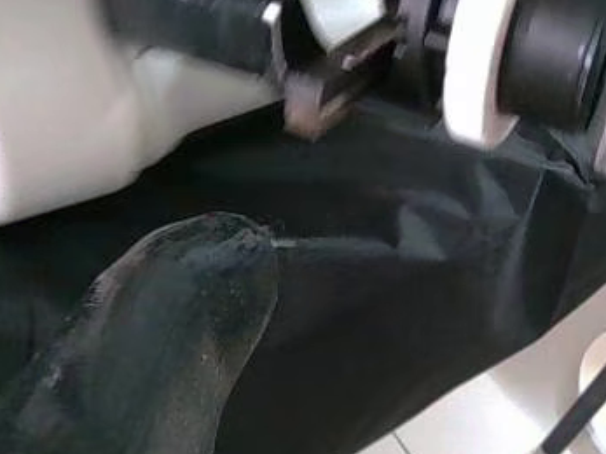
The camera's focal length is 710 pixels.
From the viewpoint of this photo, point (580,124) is 5.3 inches away.
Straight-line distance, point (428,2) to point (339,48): 0.8 inches.
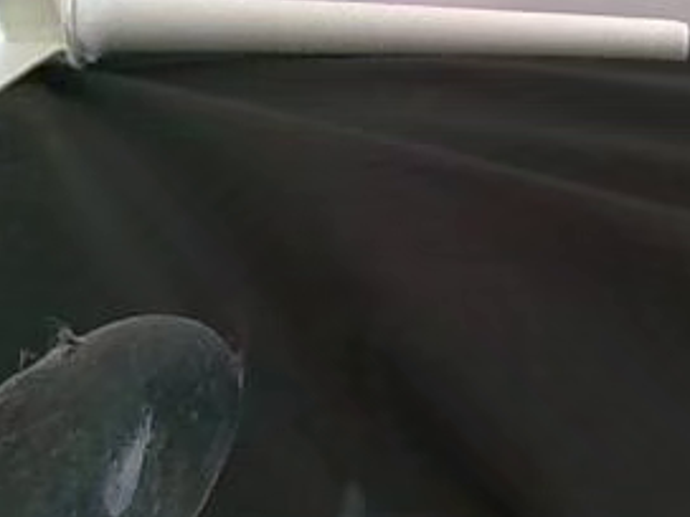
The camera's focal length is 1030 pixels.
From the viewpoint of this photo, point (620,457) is 10.2 inches away.
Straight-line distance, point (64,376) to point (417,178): 13.5 inches.
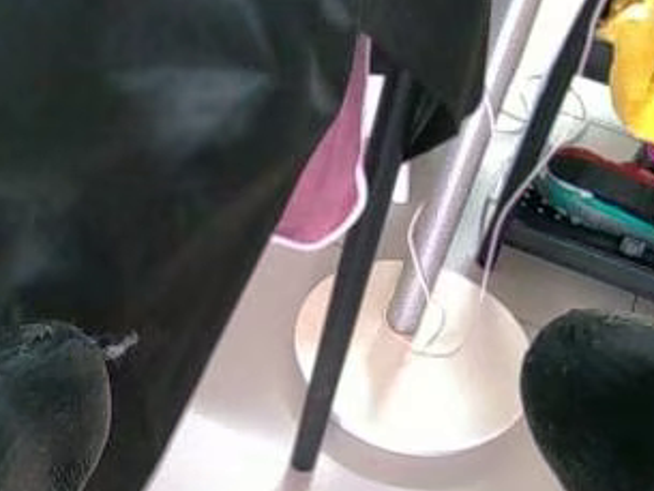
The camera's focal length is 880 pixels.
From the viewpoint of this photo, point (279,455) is 39.6 inches away.
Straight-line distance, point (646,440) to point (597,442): 0.3 inches.
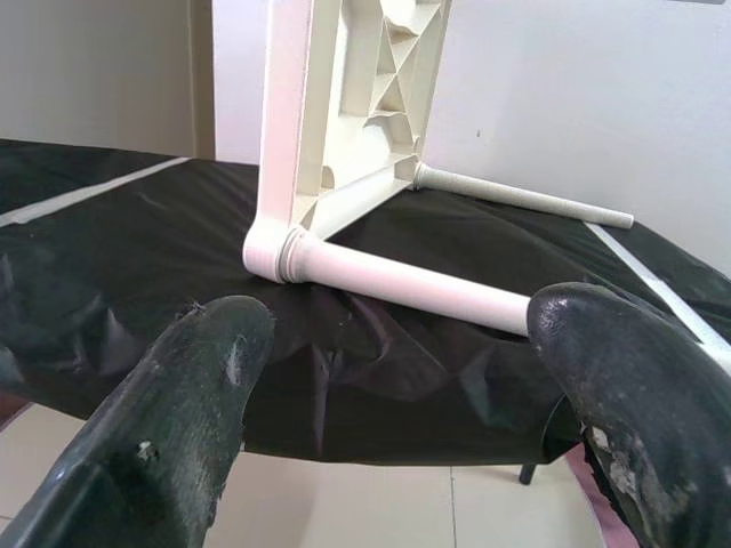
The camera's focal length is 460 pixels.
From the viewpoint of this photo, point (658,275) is 22.8 inches away.
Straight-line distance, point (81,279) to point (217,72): 25.0 inches.
